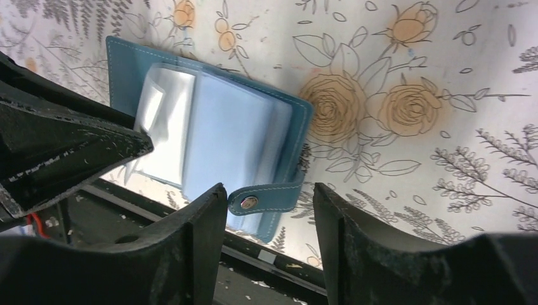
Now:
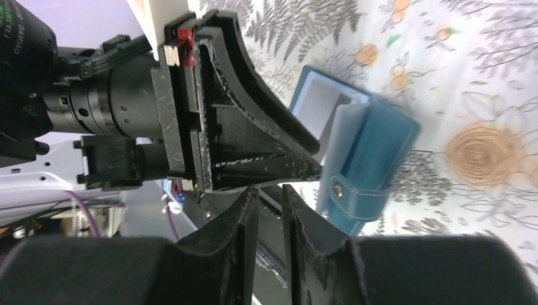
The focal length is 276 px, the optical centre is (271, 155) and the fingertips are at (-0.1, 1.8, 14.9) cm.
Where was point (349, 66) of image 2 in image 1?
[170, 32]
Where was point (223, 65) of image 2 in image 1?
out of view
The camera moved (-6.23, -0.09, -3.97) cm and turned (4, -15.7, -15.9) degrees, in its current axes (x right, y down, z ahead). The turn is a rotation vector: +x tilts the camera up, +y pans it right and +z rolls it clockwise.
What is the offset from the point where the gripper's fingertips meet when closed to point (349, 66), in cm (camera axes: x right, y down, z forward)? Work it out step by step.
Match in image 1: (170, 32)
Lens distortion: small
Without the rotation = (170, 32) rotated by (-4, 15.7, 15.9) degrees = (282, 48)
Disparity in x = 282 - 349 = -67 px
Pixels from centre = 282 - 271 = 11 px
Depth = (focal length * move right - pixels from centre * move ahead) / disparity = (276 * (-6.23) - 11 * (-3.97)) / (-67) = (-1719.48 - (-43.67)) / (-67) = -1675.81 / (-67) = 25.0 cm
Right of the camera = (x - centre x) * depth / focal length = (349 - 271) * 25.0 / 276 = 7.1 cm
Down from the camera = (y - centre y) * depth / focal length = (66 - 155) * 25.0 / 276 = -8.1 cm
Offset = (right, down, depth) - fingertips = (7.1, -8.1, 25.0) - (-0.1, 1.8, 14.9) = (7.2, -9.9, 10.1) cm
Between the fingers? no
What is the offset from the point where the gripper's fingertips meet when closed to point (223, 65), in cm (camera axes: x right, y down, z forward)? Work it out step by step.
Match in image 1: out of view, so can't triangulate
Estimated depth: about 13.6 cm
Right of the camera = (x - centre x) * depth / focal length = (223 - 271) * 13.6 / 276 = -2.4 cm
Down from the camera = (y - centre y) * depth / focal length = (65 - 155) * 13.6 / 276 = -4.4 cm
Offset = (right, down, depth) - fingertips = (-2.4, -4.4, 13.6) - (-0.1, 1.8, 14.9) = (-2.3, -6.2, -1.3) cm
Between the fingers? no
